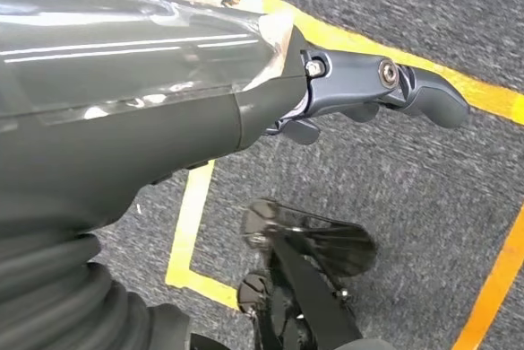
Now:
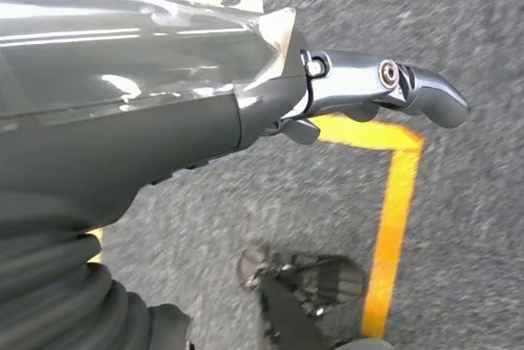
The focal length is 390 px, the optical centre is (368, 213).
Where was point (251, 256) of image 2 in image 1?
[259, 209]
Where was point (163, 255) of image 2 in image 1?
[169, 195]
